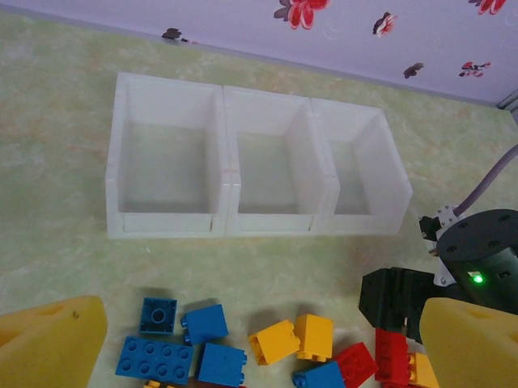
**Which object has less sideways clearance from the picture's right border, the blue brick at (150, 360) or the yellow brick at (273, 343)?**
the yellow brick

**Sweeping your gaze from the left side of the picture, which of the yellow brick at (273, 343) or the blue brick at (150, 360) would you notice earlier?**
the blue brick

